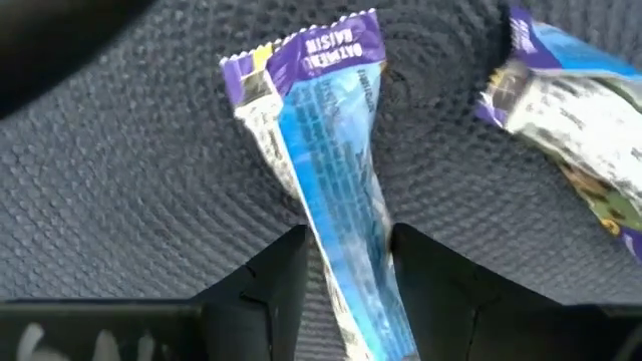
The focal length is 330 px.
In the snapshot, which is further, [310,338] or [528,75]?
[310,338]

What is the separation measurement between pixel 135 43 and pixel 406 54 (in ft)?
0.28

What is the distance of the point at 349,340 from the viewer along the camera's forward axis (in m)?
0.12

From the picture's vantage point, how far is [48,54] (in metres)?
0.10

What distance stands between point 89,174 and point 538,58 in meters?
0.15

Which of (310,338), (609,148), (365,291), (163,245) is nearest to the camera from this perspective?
(609,148)

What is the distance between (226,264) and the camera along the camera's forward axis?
0.14m

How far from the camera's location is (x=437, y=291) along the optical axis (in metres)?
0.07

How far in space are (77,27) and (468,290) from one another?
0.413ft

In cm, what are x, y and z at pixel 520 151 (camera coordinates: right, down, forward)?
(7.2, -1.2, 11.8)

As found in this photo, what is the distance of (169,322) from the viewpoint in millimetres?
35

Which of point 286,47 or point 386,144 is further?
point 386,144

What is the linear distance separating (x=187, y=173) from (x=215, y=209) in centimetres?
1.7

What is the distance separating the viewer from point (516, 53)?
0.302ft

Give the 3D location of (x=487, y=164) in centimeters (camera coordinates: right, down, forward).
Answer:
(6.1, -0.7, 12.0)

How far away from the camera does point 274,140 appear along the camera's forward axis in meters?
0.10

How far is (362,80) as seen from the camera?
89 mm

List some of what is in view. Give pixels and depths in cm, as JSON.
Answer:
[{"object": "wrapper", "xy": [346, 236], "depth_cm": 10.4}]
